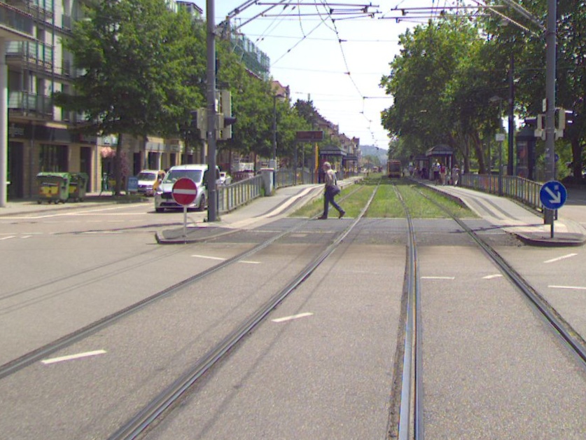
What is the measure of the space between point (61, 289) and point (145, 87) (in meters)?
30.2

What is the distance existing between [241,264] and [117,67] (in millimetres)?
29579

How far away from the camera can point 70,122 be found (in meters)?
44.7

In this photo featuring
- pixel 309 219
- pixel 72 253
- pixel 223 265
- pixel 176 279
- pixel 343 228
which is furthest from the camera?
pixel 309 219

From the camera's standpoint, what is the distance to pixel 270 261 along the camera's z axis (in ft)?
37.0

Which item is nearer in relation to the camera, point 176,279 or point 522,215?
point 176,279

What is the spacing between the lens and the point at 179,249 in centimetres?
1346

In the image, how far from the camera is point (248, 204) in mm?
27042

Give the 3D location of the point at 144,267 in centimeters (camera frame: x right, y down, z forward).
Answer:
(-228, 69, 1108)

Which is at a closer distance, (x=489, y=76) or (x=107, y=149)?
(x=107, y=149)

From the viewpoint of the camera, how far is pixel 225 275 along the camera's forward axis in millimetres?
10010

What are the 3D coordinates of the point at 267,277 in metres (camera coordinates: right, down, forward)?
(-0.34, 0.74, 9.67)

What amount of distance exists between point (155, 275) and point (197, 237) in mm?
4714

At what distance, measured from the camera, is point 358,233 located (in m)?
16.1

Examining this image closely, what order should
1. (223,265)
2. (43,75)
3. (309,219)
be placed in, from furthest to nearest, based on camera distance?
1. (43,75)
2. (309,219)
3. (223,265)

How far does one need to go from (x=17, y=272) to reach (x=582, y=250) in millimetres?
9609

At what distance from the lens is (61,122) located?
43.4 metres

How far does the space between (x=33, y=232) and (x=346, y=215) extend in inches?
354

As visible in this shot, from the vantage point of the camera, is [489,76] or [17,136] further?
[489,76]

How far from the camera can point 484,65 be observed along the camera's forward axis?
68.3 metres

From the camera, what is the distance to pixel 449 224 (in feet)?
61.0

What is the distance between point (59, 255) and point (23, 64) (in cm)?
2887

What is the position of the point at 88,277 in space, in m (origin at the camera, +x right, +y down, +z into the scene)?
(-2.86, 0.77, 10.14)
